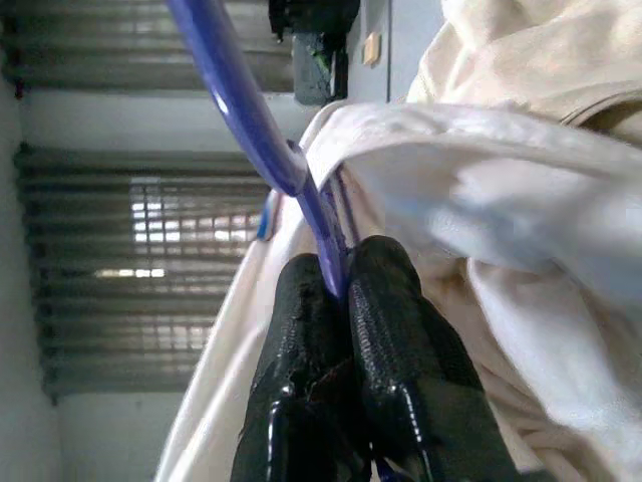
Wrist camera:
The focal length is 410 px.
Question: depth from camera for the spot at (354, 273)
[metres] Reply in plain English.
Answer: The z-distance from the camera to the spot at (354, 273) is 0.076 metres.

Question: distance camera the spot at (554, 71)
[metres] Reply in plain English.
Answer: The z-distance from the camera to the spot at (554, 71) is 0.169 metres.

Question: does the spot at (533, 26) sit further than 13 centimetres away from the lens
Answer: Yes

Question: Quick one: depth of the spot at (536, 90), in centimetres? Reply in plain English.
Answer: The camera sees the spot at (536, 90) at a depth of 16.8 centimetres.

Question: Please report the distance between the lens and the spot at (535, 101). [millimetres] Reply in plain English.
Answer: Seen from the camera, the spot at (535, 101) lies at a depth of 157 millimetres.

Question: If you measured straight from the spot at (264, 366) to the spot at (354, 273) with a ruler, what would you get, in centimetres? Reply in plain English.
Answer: distance from the spot at (264, 366) to the spot at (354, 273) is roughly 2.3 centimetres

